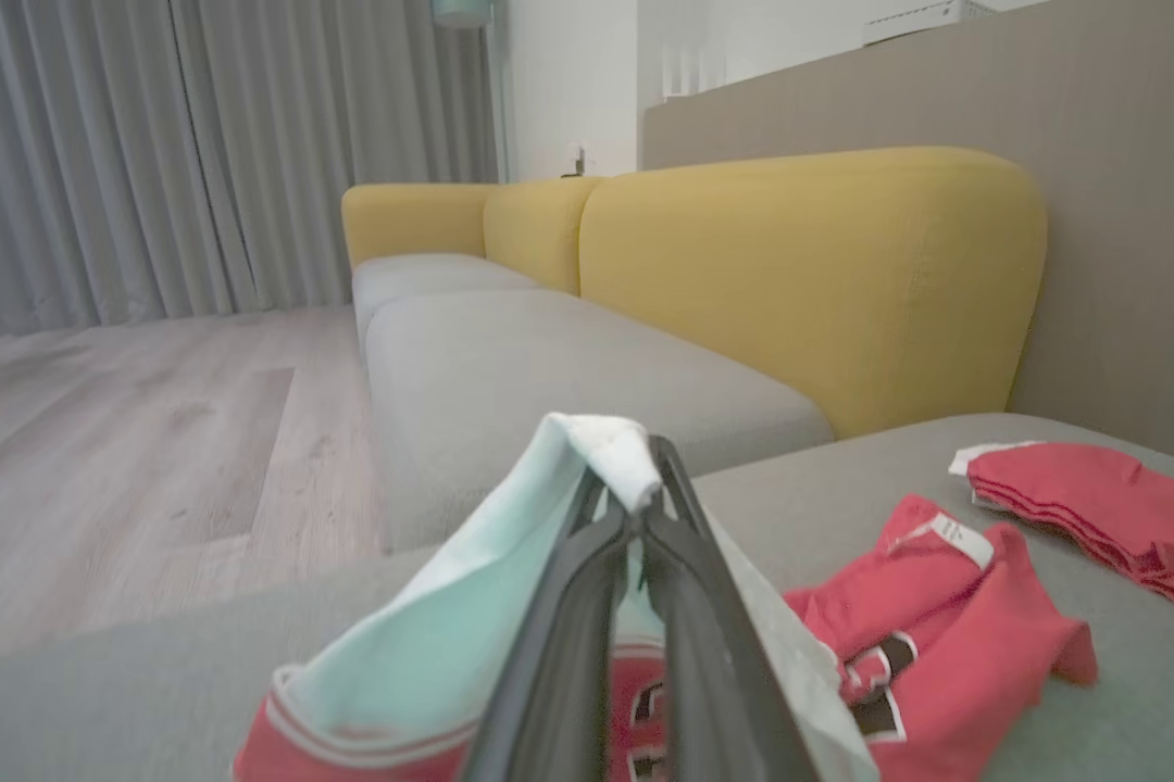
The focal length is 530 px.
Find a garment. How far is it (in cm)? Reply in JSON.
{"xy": [940, 626], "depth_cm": 25.2}
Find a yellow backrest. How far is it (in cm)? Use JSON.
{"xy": [844, 264], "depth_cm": 73.6}
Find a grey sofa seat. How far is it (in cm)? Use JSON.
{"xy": [486, 360], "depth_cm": 84.0}
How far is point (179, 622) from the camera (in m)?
0.305
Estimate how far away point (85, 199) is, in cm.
248.1
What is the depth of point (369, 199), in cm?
237.2
